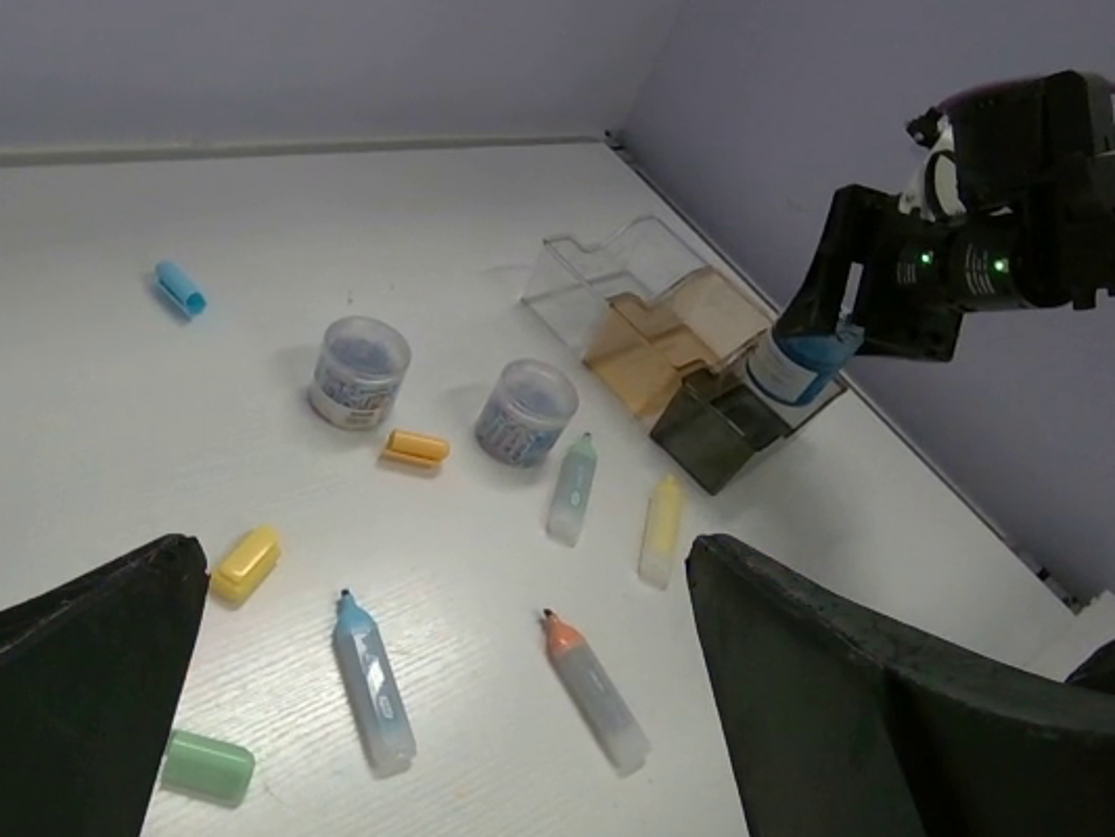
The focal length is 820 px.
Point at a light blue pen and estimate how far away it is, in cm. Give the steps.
Pixel: (360, 655)
Opposite edges: (342, 593), (398, 773)
Apparent span = √((398 − 342)² + (773 − 593)²) = 189 px
True span ≈ 10.2 cm
Depth = focal length × true span ÷ apparent span = 820 × 10.2 ÷ 189 = 44.3 cm
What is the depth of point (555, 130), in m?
0.971
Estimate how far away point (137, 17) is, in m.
0.618
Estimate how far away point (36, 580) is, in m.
0.420
